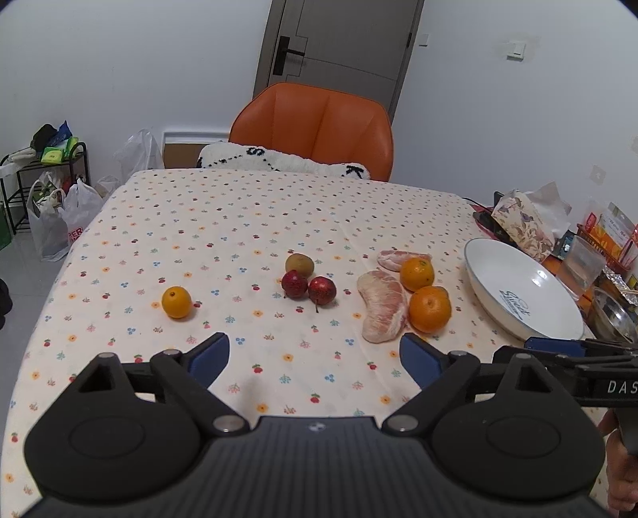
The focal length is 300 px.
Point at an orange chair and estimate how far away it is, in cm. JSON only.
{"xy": [313, 128], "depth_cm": 82.8}
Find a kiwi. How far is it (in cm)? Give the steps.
Pixel: (299, 265)
Endpoints: (286, 260), (314, 269)
Span in the image = sqrt((314 - 286)^2 + (269 - 260)^2) = 29 px
Real span: about 2.8 cm
Distance from the camera = focal length * real span / span in the image = 300 * 2.8 / 29 = 29.0 cm
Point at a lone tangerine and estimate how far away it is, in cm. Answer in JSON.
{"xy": [176, 302], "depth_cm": 21.2}
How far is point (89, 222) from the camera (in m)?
1.100
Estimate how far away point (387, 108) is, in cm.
167.2
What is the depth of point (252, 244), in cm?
32.5
